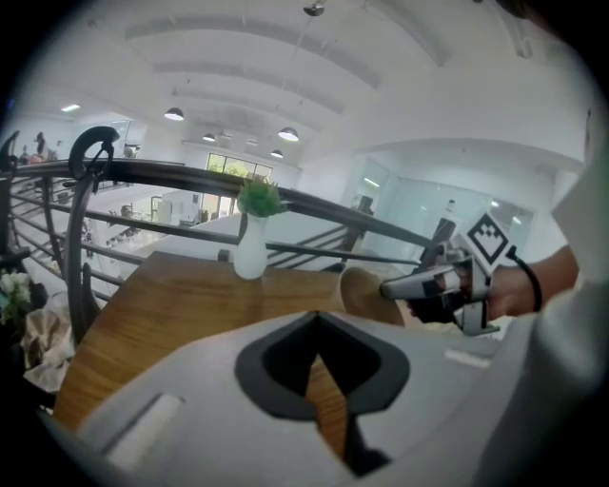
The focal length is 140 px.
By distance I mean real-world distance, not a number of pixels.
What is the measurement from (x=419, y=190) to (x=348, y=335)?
4295 millimetres

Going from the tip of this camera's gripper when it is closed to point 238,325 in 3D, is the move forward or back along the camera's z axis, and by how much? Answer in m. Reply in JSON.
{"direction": "forward", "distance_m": 0.172}

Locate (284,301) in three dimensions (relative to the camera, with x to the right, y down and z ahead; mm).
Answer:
(-82, 182, 406)

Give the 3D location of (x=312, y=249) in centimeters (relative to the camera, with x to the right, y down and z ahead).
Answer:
(0.1, 4.6, 69.3)

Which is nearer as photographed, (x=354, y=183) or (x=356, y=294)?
(x=356, y=294)

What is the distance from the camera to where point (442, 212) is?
2.56m

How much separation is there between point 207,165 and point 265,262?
7.18 metres

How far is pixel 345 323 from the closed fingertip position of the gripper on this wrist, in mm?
28

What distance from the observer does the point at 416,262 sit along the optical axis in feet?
3.66

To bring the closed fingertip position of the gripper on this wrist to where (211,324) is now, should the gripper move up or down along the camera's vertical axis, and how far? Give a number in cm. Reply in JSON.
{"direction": "down", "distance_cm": 13.6}

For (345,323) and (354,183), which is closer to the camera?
(345,323)

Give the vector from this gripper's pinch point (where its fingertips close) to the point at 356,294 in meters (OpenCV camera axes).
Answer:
(0.055, 0.025, 0.086)

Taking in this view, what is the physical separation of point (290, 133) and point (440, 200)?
3885 mm

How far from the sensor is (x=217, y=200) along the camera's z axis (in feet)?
18.12

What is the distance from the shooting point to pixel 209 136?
435.9cm

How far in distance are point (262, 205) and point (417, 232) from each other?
384.7 centimetres

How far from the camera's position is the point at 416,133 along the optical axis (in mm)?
1368

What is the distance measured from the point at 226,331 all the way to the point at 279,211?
330 mm

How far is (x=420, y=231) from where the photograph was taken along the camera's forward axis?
302.0 centimetres

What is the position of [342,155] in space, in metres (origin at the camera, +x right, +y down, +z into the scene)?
(0.749, -2.148, 3.300)

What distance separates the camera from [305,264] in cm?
244.8

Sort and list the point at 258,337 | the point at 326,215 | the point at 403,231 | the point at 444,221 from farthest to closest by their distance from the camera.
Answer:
the point at 444,221 → the point at 403,231 → the point at 326,215 → the point at 258,337

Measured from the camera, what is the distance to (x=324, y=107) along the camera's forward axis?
3.04 metres

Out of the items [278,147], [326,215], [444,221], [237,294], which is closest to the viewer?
[237,294]

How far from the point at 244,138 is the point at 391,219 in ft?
21.06

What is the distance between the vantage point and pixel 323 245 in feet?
8.03

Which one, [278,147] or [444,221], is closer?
[444,221]
